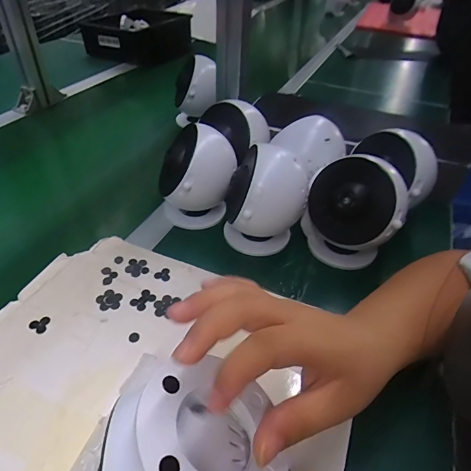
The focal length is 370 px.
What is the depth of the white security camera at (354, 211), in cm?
42.8
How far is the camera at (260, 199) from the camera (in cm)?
44.1
